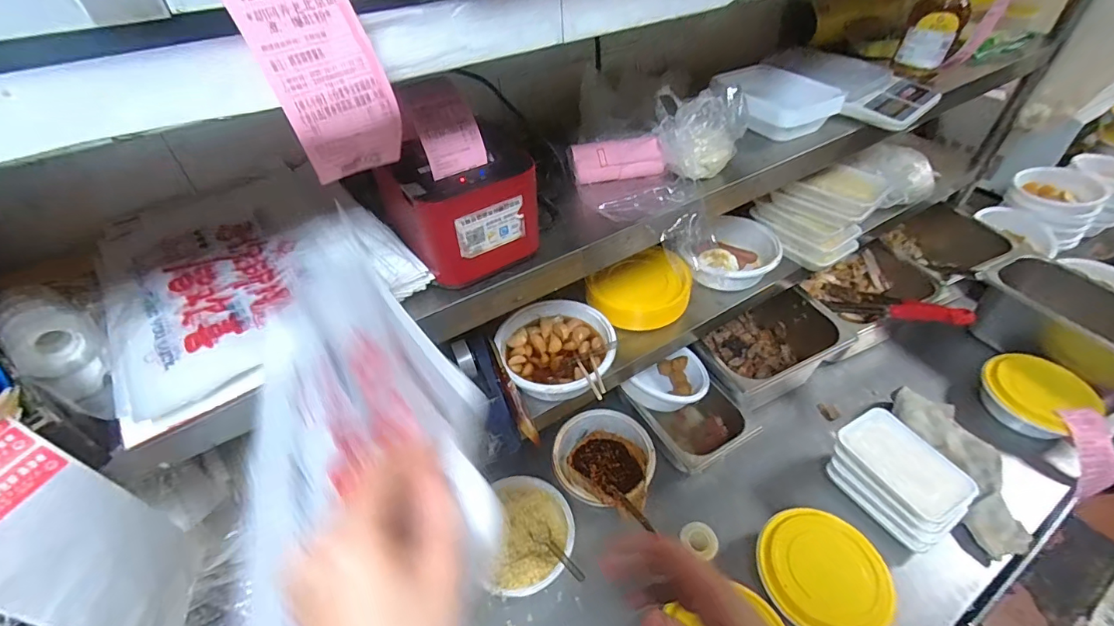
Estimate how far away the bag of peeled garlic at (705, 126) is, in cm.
58.3
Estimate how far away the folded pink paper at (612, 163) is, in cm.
59.0
